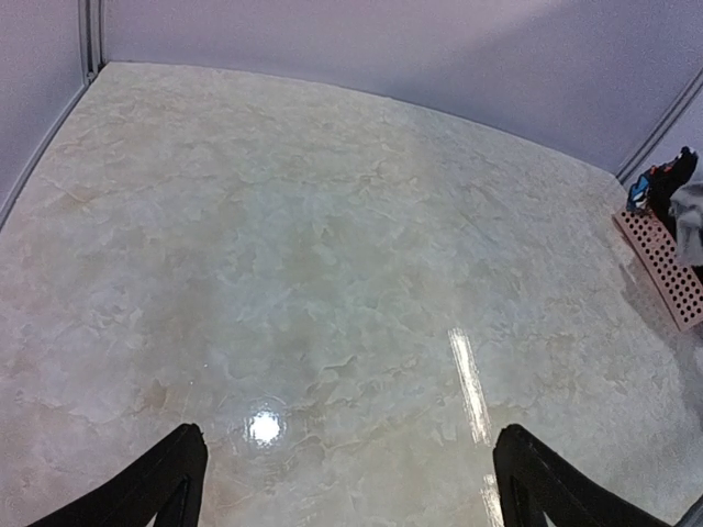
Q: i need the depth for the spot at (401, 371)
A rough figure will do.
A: The camera is 29cm from the spot at (401, 371).
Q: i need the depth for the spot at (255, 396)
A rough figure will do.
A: The camera is 24cm from the spot at (255, 396).
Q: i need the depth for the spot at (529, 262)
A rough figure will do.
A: The camera is 43cm from the spot at (529, 262).
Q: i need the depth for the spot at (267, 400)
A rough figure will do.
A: The camera is 24cm from the spot at (267, 400).
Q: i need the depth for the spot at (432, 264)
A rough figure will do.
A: The camera is 37cm from the spot at (432, 264).
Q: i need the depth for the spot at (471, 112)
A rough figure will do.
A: The camera is 63cm from the spot at (471, 112).
